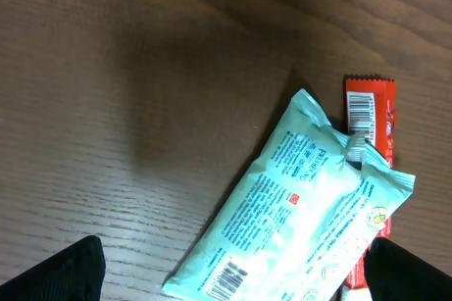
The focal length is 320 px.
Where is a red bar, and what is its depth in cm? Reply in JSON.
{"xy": [375, 113], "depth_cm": 18.2}
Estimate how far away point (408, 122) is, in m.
0.19
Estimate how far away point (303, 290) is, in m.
0.17
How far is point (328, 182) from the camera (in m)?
0.16
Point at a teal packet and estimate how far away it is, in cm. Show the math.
Location: (303, 215)
Opposite edges: (233, 191), (350, 271)
Size in pixels = sqrt((350 - 233)^2 + (271 - 191)^2) = 142 px
Actual size: about 7.6 cm
Depth = focal length * actual size / size in pixels = 320 * 7.6 / 142 = 17.1 cm
